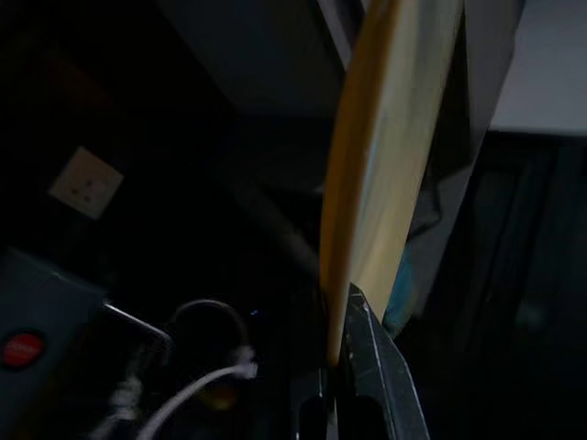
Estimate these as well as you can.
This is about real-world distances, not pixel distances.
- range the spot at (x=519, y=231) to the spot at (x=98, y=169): 1.038 m
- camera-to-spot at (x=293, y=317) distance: 0.082 m
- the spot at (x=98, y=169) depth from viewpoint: 0.573 m
